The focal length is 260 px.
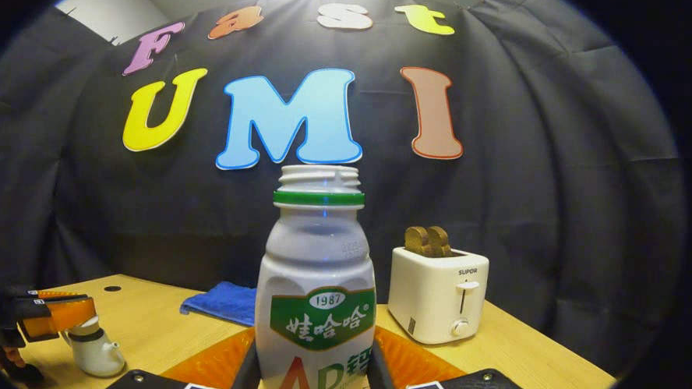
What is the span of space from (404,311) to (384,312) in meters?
0.107

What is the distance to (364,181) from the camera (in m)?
0.545

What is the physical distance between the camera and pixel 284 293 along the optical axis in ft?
0.270

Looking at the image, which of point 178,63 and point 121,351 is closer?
point 121,351

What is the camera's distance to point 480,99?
0.580m

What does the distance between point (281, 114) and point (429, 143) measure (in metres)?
0.355

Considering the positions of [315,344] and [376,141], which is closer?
[315,344]

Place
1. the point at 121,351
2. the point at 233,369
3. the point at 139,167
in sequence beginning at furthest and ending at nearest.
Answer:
1. the point at 139,167
2. the point at 121,351
3. the point at 233,369

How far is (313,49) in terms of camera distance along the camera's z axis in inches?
23.37

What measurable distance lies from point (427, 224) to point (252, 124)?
0.484 meters

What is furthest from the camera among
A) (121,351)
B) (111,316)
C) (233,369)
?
(111,316)

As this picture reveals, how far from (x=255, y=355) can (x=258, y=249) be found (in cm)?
47.3

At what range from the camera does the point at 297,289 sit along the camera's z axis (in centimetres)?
8.1

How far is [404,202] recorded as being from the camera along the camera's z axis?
55.1cm

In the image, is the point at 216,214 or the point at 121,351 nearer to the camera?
the point at 121,351

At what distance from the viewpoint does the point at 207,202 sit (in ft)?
1.721

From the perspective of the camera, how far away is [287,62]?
582 millimetres

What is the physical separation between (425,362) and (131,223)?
0.776 meters

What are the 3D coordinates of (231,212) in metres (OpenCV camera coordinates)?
(-0.260, 0.043, 0.526)

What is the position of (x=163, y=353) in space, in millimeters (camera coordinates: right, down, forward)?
(-260, 259, 216)

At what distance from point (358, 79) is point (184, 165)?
1.646ft

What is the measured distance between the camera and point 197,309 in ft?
1.288

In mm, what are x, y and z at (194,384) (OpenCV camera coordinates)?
(-50, 75, 50)
